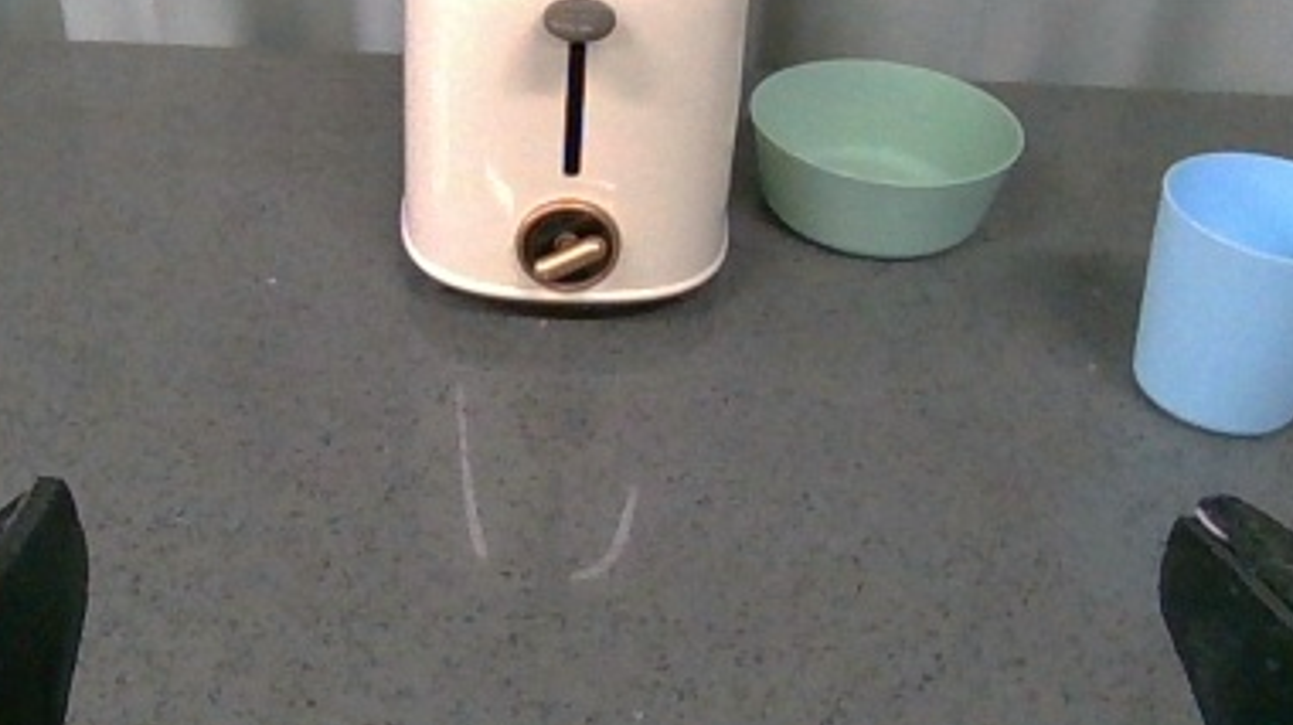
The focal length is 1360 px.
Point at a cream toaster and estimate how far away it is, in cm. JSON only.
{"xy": [573, 11], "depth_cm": 46.5}
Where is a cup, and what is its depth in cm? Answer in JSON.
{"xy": [1216, 342], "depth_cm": 48.0}
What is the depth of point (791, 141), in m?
0.669
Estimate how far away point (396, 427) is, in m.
0.496
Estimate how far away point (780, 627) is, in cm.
41.5
